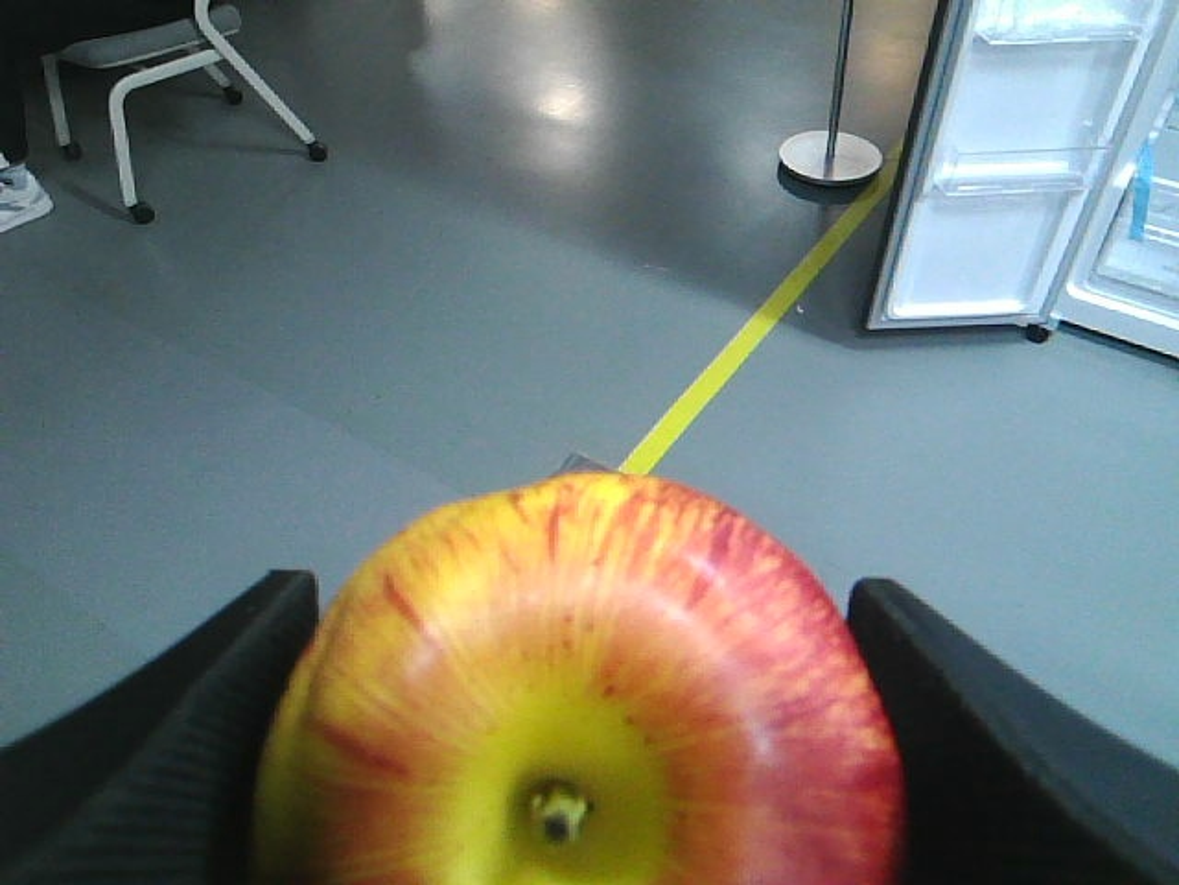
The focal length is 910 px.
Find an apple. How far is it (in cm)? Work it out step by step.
Pixel: (608, 646)
Opposite edges: (291, 677), (868, 677)
Apparent size = 868 − 291 = 577 px
Real size ≈ 6.1 cm
Distance from the camera = focal length × real size / apparent size = 910 × 6.1 / 577 = 9.6 cm
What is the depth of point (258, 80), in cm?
242.3
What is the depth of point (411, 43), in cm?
320.4
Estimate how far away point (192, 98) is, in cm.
289.6
